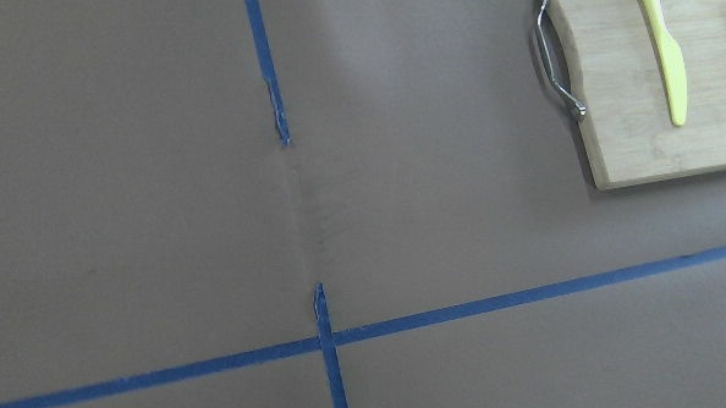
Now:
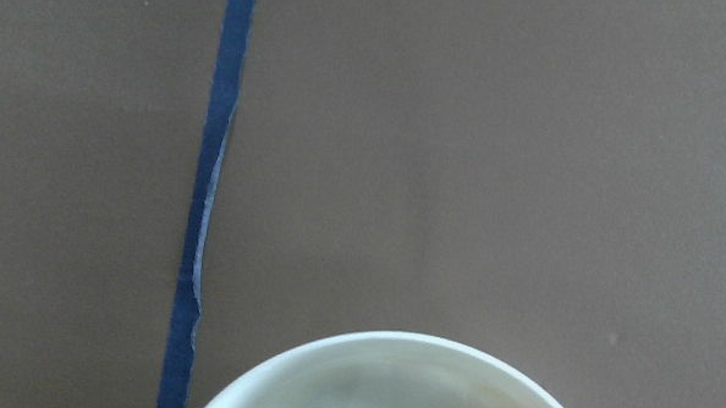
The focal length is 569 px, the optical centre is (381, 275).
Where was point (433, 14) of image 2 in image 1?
[428, 368]
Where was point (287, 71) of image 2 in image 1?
out of view
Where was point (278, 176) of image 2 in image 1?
out of view
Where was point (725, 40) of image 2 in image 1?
[550, 334]
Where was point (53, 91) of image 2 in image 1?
out of view
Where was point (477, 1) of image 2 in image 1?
[444, 356]
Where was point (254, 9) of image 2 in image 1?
[347, 396]
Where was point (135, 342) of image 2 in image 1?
out of view
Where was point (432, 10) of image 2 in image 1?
[426, 367]
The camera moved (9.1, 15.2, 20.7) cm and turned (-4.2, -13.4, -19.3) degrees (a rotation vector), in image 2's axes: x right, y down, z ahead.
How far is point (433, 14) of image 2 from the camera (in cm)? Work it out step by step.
Same point in image 1: (428, 368)
Lens distortion: small
With the camera's turn undone = (428, 368) rotated by (4.2, 13.4, 19.3) degrees = (535, 362)
Disparity in y = 362 - 14 = 348 px
Pixels from centre = 362 - 275 = 87 px
Depth = (focal length * move down - pixels from centre * move ahead) / disparity = (569 * 15.2 - 87 * 20.7) / 348 = (8648.8 - 1800.9) / 348 = 6847.9 / 348 = 19.7 cm
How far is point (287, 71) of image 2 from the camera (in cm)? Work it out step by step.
Same point in image 1: out of view, so can't triangulate
Depth by eye ≈ 19.6 cm
